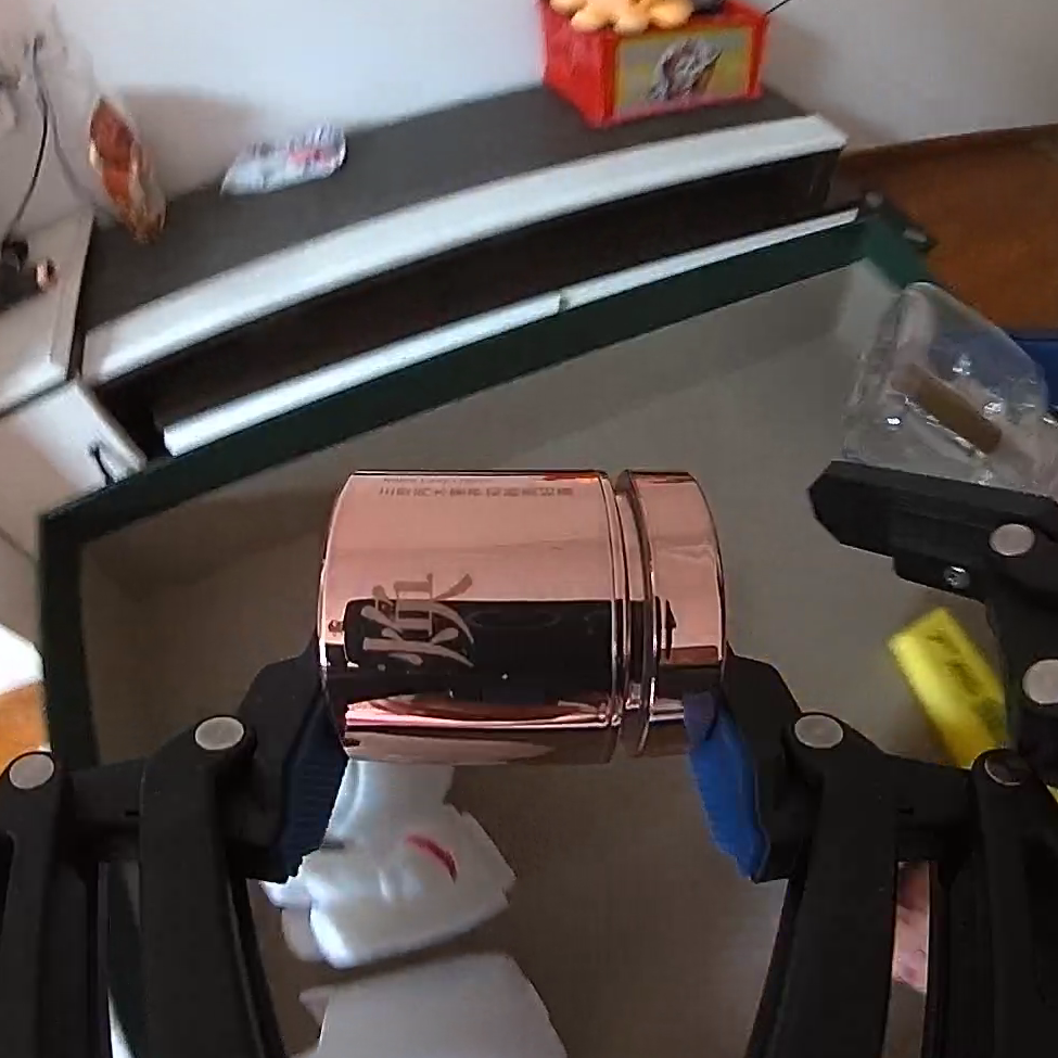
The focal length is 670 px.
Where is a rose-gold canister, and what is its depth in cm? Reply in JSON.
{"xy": [500, 615], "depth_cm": 7.6}
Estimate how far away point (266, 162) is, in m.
0.914
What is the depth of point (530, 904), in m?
0.134
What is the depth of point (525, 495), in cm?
8.7
